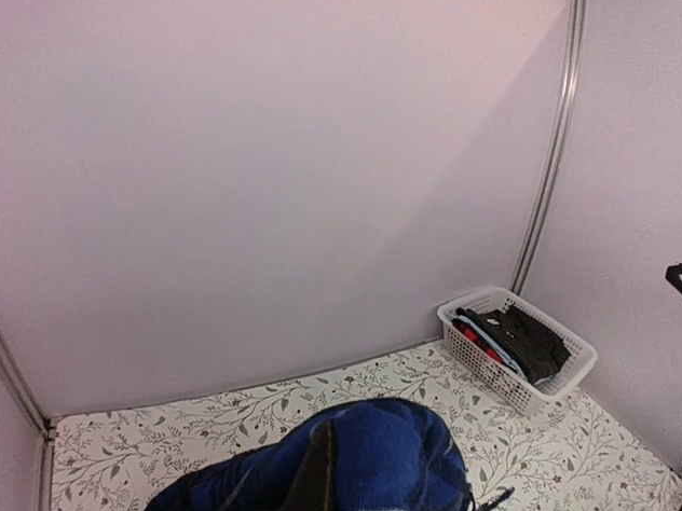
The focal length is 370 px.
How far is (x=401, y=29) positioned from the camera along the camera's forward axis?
0.505m

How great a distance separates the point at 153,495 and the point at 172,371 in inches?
9.17

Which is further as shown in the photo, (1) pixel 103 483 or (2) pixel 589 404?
(2) pixel 589 404

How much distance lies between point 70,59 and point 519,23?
785 mm

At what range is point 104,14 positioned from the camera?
0.323m

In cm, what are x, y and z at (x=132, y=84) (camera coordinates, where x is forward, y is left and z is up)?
(38.4, 26.8, 21.8)

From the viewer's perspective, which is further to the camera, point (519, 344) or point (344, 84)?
point (519, 344)

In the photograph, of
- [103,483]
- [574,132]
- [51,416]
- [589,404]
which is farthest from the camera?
[574,132]

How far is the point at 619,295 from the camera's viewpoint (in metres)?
0.679

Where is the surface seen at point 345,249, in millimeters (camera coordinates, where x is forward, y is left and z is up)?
(654, -9, 11)

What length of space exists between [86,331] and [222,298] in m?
0.244

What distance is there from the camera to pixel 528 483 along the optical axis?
0.515 metres

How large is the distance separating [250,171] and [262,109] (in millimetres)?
93

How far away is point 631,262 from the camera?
0.645 m

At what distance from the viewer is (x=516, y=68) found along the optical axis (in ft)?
2.086

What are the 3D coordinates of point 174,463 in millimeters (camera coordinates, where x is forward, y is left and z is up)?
(507, 278, -350)

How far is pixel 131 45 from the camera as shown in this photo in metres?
0.359

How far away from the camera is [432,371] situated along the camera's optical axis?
77.8cm

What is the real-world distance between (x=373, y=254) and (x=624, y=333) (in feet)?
2.054

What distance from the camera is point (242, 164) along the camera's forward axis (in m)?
0.503

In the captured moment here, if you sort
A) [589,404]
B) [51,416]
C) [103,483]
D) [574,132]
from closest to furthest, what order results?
1. [103,483]
2. [51,416]
3. [589,404]
4. [574,132]

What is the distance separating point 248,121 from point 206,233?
0.177 metres

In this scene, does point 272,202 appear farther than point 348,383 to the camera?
No
